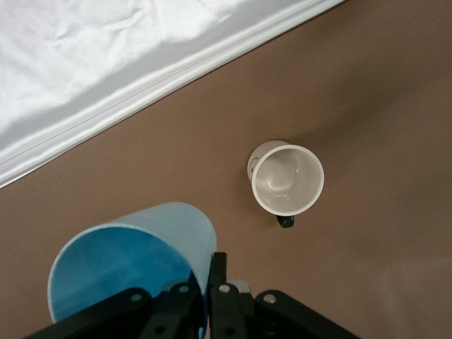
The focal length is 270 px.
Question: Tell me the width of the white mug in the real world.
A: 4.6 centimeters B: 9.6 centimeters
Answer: B: 9.6 centimeters

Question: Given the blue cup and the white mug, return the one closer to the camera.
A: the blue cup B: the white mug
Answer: A: the blue cup

